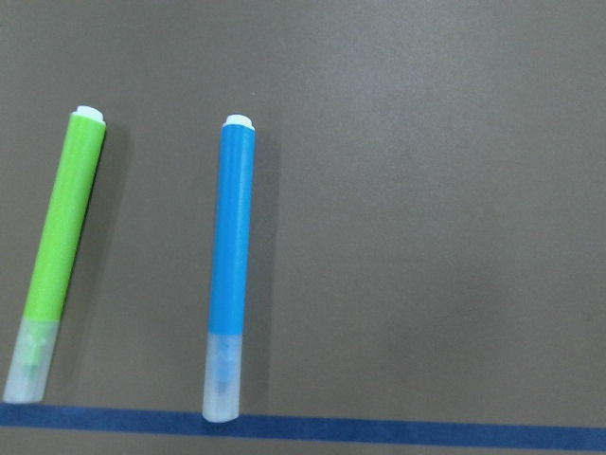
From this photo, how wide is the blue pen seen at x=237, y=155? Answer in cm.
About 1.5 cm.
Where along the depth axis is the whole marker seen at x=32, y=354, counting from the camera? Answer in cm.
The camera is 19.0 cm from the whole marker seen at x=32, y=354.
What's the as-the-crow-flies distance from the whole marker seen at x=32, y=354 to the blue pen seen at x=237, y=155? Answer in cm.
It comes to 12.5 cm.
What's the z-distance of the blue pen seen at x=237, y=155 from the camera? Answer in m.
It's 0.197 m away.
